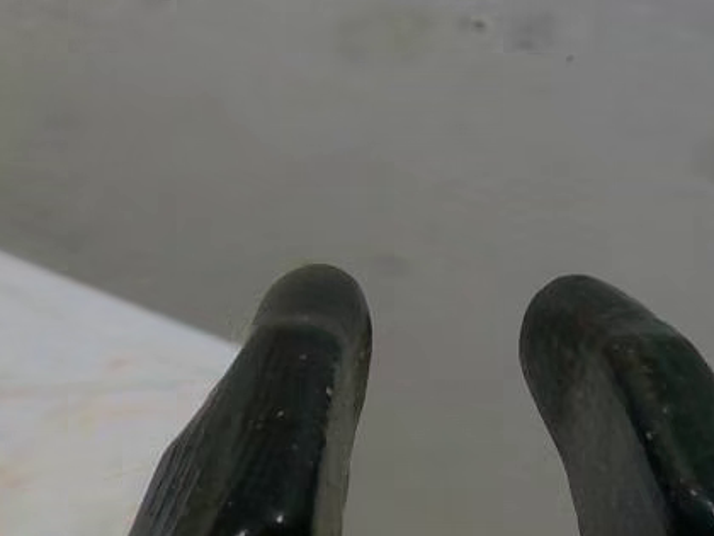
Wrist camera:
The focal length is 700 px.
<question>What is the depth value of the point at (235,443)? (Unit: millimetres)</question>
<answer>The point at (235,443) sits about 63 millimetres away.</answer>
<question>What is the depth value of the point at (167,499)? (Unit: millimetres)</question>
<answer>The point at (167,499) sits about 63 millimetres away.</answer>
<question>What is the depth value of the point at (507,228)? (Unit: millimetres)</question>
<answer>The point at (507,228) sits about 479 millimetres away.</answer>
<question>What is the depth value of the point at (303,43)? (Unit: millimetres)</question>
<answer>The point at (303,43) sits about 491 millimetres away.</answer>
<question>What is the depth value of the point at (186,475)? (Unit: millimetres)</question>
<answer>The point at (186,475) sits about 63 millimetres away.</answer>
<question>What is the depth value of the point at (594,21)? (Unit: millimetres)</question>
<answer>The point at (594,21) sits about 419 millimetres away.</answer>
